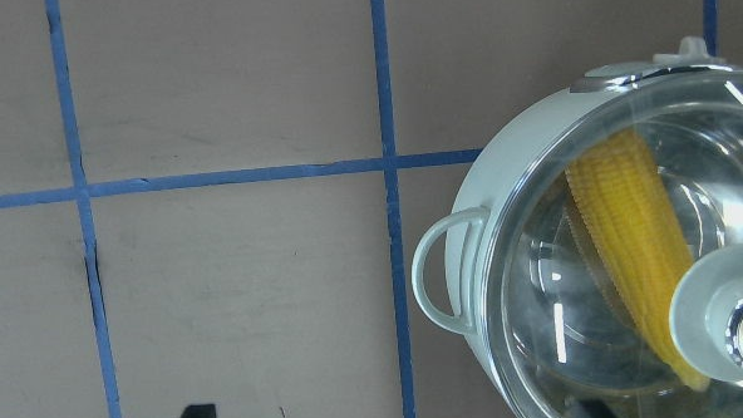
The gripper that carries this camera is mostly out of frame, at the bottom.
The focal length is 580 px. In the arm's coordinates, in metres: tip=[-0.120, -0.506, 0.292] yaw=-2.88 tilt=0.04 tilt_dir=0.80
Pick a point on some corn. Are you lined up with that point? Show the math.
Corn: pixel (624, 205)
Where the gripper would land: (374, 232)
Error right in the picture ≈ 0.149 m
Error up in the picture ≈ 0.032 m
Picture right, in the arm's axes = (cos(yaw), sin(yaw)) = (cos(-2.88), sin(-2.88)) = (-0.966, -0.259)
Picture up, in the arm's axes = (-sin(yaw), cos(yaw)) = (0.259, -0.966)
Move = error right * picture right + error up * picture up = 0.149 * (-0.966, -0.259) + 0.032 * (0.259, -0.966) = (-0.136, -0.070) m
New position = tip + move = (-0.120, -0.506) + (-0.136, -0.070) = (-0.256, -0.576) m
Distance to move = sqrt((-0.136)^2 + (-0.070)^2) = 0.153 m
Lined up (within 0.02 m)? 0.153 >= 0.02, so no
